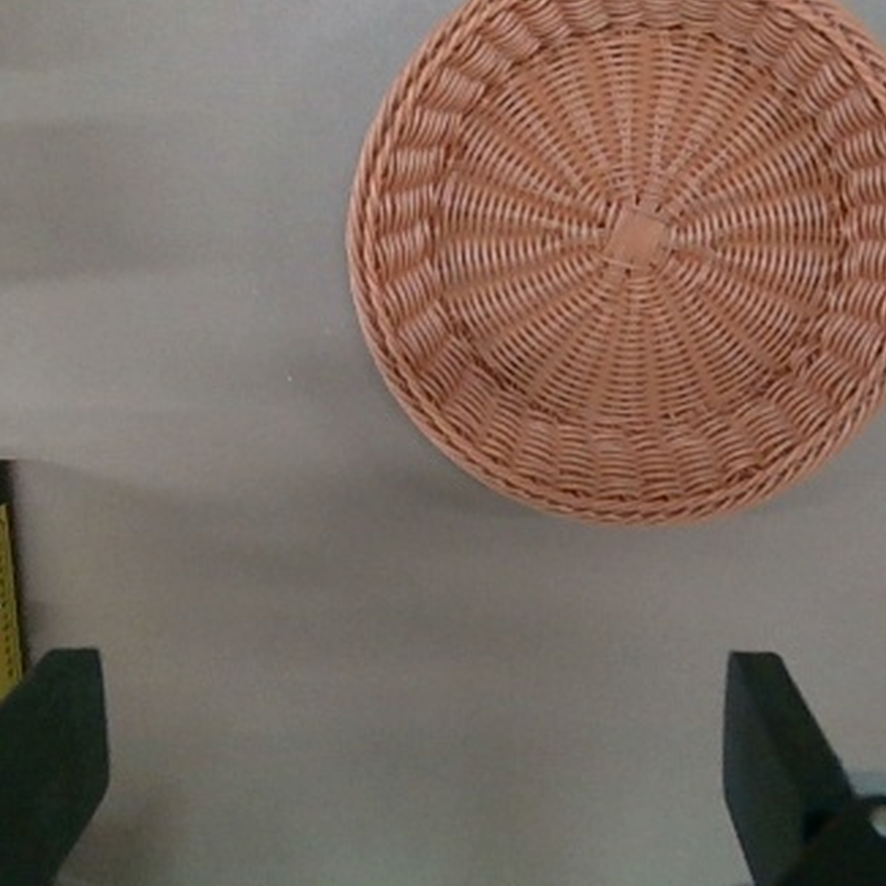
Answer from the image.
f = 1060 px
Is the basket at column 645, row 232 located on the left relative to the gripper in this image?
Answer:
no
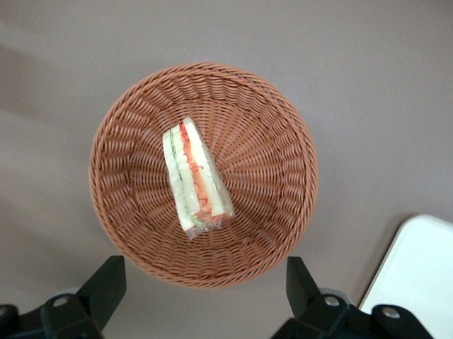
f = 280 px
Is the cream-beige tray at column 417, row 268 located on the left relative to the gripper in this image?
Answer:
no
